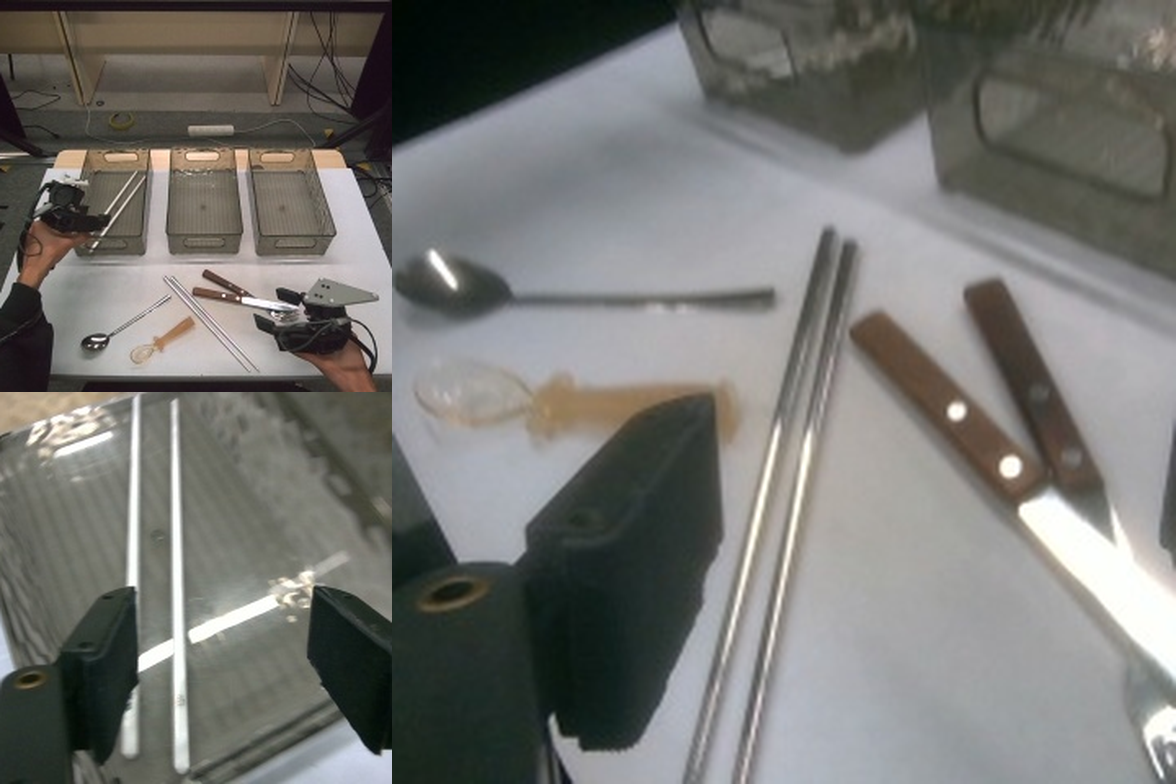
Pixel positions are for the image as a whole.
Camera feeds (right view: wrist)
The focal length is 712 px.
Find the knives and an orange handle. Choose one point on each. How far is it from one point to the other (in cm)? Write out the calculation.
Knives: pixel (1004, 432), depth ≈ 21.4 cm
Orange handle: pixel (573, 399), depth ≈ 25.6 cm
Offset across the image ≈ 14.9 cm
Depth offset = 25.6 - 21.4 = 4.2 cm
Distance = √(offset across the image² + depth offset²) = √(14.9² + 4.2²) = 15.5 cm
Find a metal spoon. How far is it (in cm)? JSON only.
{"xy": [497, 292], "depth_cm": 32.3}
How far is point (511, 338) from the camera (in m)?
0.305
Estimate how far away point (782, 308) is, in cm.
28.9
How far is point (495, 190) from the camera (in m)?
0.400
